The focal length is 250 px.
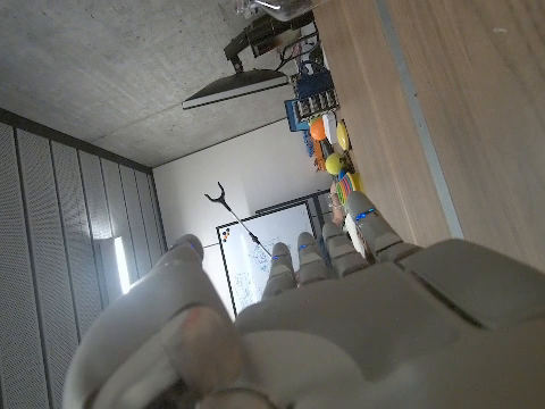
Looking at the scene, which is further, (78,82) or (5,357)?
(78,82)

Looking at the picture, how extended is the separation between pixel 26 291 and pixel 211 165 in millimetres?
1612

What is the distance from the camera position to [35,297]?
1161mm

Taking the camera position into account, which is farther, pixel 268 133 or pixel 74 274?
pixel 268 133

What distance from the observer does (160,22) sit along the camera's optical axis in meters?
1.11

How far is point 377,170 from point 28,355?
164.4 centimetres

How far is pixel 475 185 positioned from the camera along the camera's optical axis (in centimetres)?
20.2

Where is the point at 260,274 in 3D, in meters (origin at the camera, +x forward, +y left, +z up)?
(1.943, 0.103, -0.504)

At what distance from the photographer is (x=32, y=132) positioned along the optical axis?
54.02 inches

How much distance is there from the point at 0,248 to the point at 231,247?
1355 millimetres

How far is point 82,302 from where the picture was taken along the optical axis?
4.584ft

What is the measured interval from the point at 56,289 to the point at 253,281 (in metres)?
1.26

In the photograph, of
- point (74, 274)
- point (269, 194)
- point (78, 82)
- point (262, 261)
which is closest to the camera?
point (78, 82)

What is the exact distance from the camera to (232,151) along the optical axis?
2.39 m

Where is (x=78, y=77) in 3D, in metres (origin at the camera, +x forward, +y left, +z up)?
(1.215, 0.993, 0.595)

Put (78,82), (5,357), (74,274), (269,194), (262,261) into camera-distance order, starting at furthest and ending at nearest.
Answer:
(269,194) > (262,261) > (74,274) > (78,82) > (5,357)

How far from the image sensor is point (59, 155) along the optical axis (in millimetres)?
1506

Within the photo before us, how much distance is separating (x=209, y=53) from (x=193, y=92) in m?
0.31

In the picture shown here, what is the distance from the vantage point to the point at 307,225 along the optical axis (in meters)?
1.92

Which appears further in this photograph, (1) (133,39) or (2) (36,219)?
(2) (36,219)

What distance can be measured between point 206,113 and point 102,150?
2.849 feet

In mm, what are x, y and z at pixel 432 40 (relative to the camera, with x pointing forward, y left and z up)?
(208, -117, 112)

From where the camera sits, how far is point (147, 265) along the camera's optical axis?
2.06m
